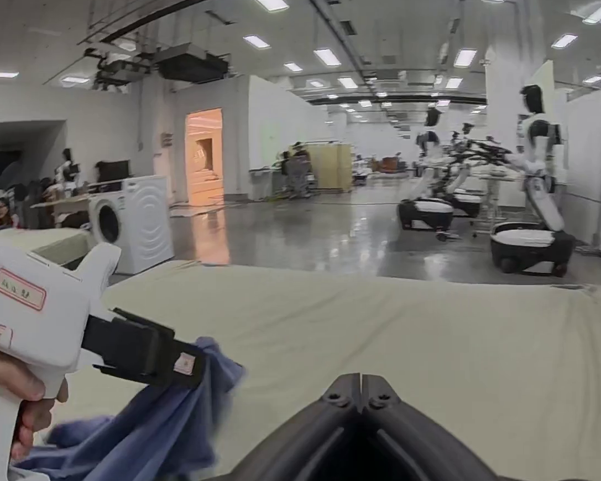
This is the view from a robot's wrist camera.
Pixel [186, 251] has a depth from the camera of three hundred fifty-two centimetres.
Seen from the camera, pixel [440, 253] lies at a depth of two hundred eighty-nine centimetres.
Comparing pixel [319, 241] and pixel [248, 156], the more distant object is pixel [248, 156].
